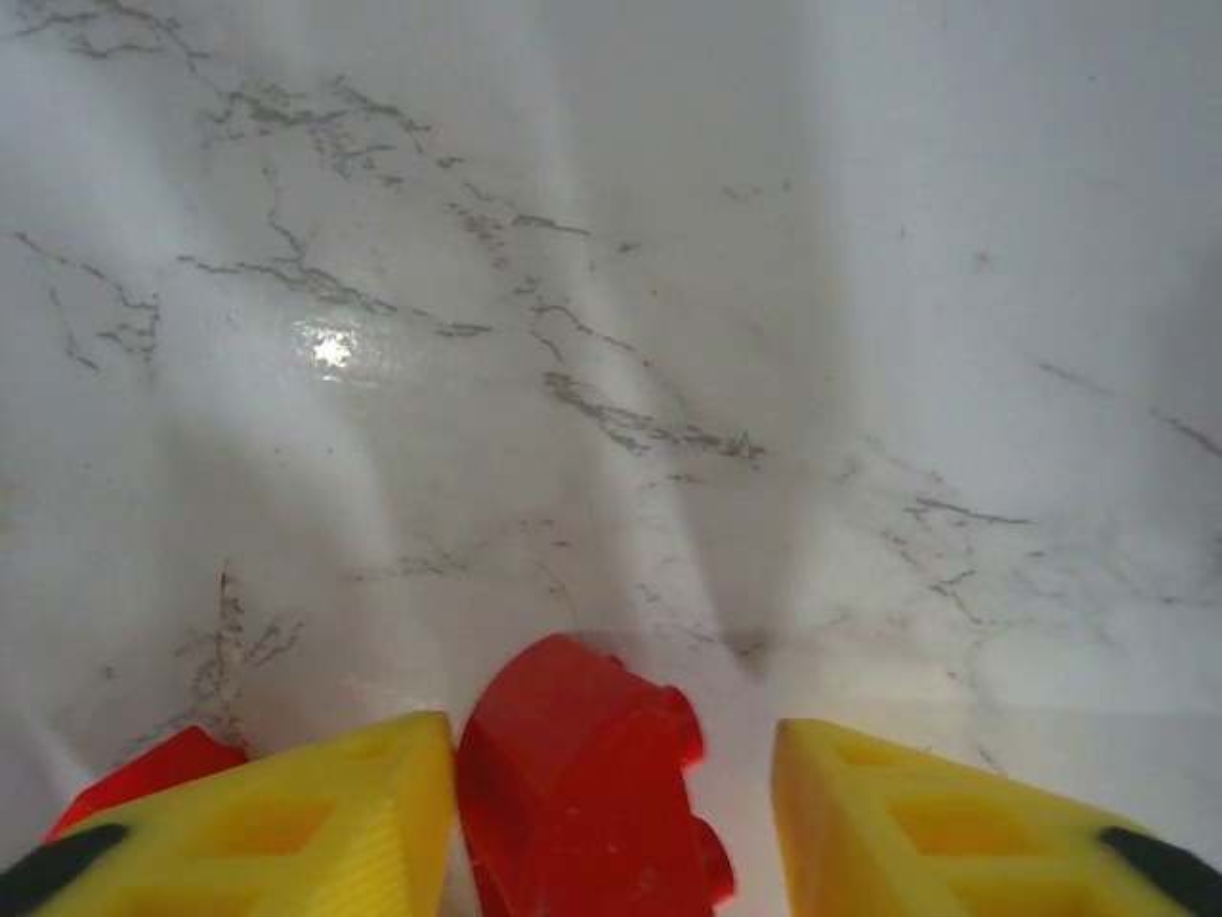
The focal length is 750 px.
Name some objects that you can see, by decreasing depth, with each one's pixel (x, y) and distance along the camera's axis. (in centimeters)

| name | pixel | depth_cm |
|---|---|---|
| red plastic object | [191, 753] | 10.6 |
| red plastic object | [573, 801] | 7.1 |

